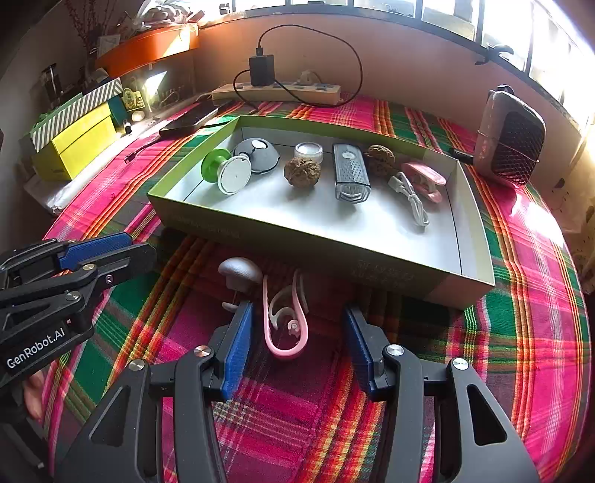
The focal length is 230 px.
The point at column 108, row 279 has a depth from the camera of 8.7 cm.
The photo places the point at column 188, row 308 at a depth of 12.8 cm.
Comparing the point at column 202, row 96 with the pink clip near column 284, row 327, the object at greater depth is the point at column 202, row 96.
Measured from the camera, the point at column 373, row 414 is 9.1 cm away.
